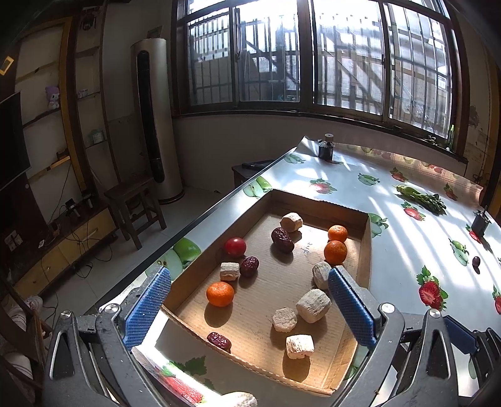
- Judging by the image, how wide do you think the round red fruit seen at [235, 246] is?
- That'd be about 31 mm.
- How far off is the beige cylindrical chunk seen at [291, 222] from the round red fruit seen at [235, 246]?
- It's about 103 mm.
